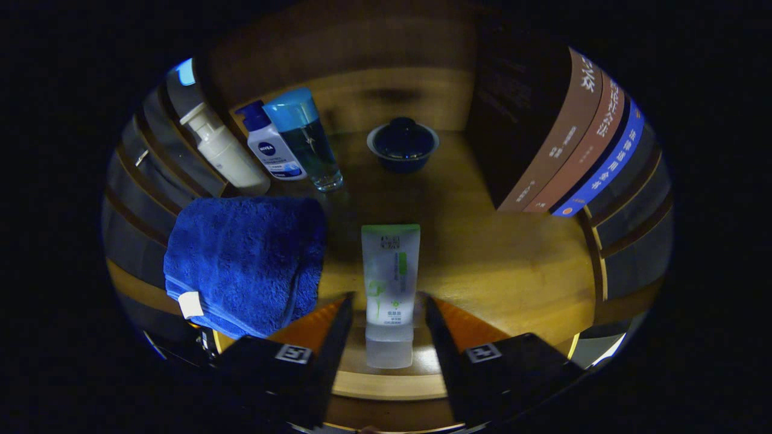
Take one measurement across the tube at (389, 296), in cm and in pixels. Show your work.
Physical size ≈ 4.1 cm
Edge pixels: (365, 296), (415, 296)
Apparent size = 415 - 365 = 50 px
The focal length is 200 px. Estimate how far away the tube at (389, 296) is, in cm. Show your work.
Distance = focal length * physical size / apparent size = 200 * 4.1 / 50 = 16.4 cm
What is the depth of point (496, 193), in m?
0.190
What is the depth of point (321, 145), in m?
0.158
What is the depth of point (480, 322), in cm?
9.6
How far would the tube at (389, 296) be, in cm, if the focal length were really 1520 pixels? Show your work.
Distance = focal length * physical size / apparent size = 1520 * 4.1 / 50 = 124.6 cm
